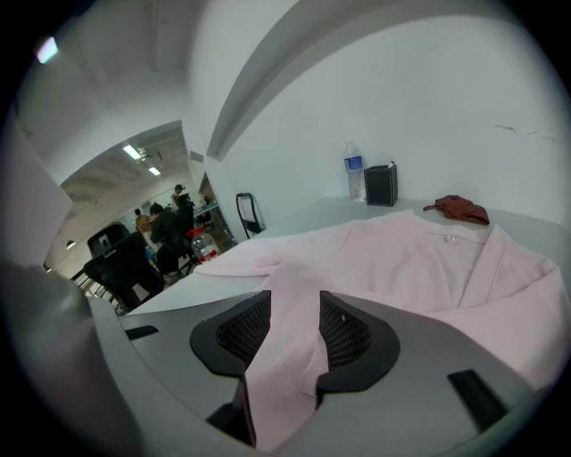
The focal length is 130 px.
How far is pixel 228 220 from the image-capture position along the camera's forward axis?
1844 mm

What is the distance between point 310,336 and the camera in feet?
0.402

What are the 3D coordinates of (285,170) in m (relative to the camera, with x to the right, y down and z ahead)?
(-0.032, -0.333, 0.758)

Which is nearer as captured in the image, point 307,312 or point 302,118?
point 307,312

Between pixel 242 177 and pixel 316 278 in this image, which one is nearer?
pixel 316 278

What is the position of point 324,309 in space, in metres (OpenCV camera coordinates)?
(0.026, 0.062, 0.092)

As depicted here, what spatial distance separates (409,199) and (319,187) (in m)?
0.385

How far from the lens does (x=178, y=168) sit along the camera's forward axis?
3.637m

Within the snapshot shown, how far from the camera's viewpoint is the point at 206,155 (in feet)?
4.854

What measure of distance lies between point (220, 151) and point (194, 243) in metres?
1.135

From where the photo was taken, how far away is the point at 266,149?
790 millimetres

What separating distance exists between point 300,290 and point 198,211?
3332 mm

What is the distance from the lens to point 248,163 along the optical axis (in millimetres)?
1051

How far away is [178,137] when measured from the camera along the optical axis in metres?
2.575

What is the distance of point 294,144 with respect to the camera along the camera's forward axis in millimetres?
607

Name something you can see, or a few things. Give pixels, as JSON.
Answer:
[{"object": "pink cloth", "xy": [286, 356]}]

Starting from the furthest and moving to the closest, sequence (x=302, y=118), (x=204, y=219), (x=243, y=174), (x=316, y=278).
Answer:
(x=204, y=219)
(x=243, y=174)
(x=302, y=118)
(x=316, y=278)

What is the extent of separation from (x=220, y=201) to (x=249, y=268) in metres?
1.720
